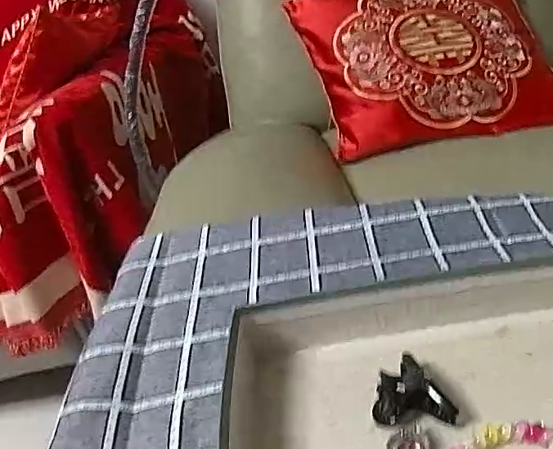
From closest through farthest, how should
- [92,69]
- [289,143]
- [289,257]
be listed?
[289,257] < [289,143] < [92,69]

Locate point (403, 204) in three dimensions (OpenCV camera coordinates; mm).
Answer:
(91, -15, 358)

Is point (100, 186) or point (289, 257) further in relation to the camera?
point (100, 186)

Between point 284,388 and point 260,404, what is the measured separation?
1.5 cm

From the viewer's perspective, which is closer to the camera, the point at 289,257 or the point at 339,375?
the point at 339,375

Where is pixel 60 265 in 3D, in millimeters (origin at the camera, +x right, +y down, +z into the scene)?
(-344, 45, 752)

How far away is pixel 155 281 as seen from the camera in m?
0.347

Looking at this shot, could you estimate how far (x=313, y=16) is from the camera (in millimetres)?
829

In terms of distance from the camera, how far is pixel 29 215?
0.713 meters

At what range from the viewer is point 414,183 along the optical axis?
0.615m

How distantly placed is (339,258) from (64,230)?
21.32 inches

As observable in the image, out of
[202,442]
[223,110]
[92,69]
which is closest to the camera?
[202,442]

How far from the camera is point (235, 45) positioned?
96.4 cm

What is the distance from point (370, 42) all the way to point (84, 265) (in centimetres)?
54.5

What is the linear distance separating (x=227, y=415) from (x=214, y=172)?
1.484 ft

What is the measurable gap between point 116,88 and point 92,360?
695 mm

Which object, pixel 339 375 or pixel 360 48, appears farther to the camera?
pixel 360 48

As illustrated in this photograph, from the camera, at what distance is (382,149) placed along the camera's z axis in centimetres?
70.5

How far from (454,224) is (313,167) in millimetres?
345

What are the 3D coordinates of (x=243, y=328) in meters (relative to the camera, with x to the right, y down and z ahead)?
(-0.016, 0.049, 0.239)

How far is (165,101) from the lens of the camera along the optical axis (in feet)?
3.680

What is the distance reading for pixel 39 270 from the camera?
28.90 inches

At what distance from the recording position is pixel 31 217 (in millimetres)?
715
